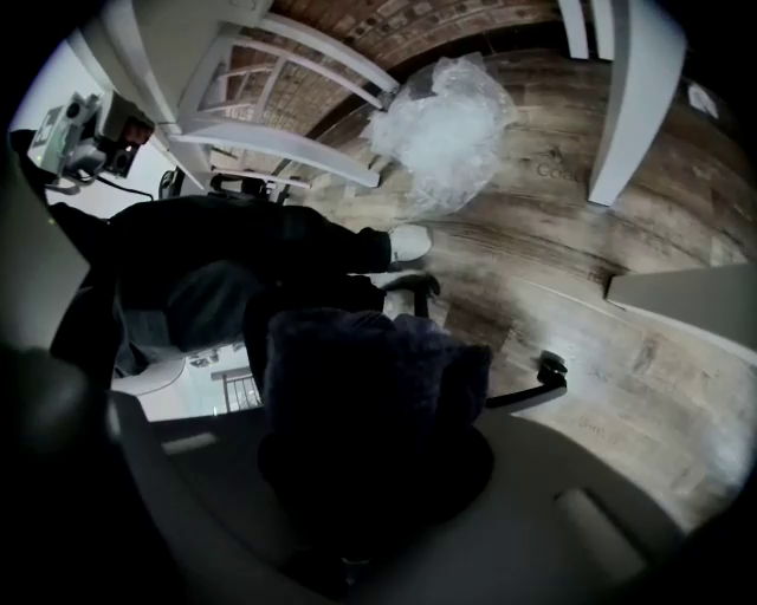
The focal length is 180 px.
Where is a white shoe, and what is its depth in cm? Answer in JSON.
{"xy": [409, 242], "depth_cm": 54.0}
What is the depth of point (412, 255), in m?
0.563
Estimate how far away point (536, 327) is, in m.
0.344
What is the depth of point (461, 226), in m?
0.457
